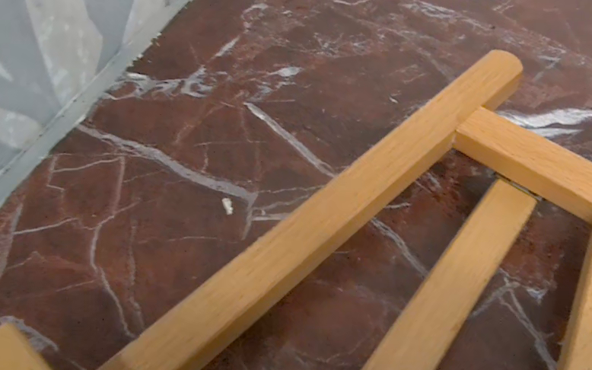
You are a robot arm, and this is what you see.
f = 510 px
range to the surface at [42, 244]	23.3 cm.
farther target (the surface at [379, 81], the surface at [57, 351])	The surface at [379, 81].
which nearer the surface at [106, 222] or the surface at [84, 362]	The surface at [84, 362].
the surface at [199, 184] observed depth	24.8 cm.
